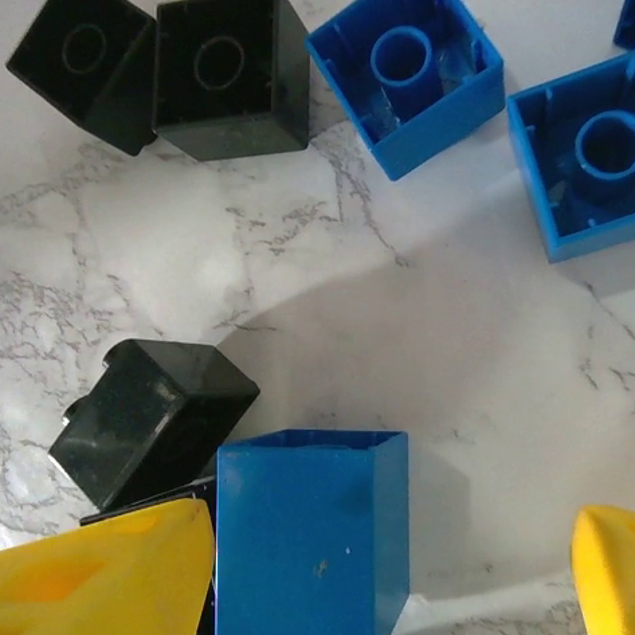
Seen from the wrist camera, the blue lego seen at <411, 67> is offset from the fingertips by 0.4 centimetres to the right.
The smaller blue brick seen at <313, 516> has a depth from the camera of 9.7 centimetres.
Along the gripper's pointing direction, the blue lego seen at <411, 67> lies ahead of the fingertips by 6.1 centimetres.
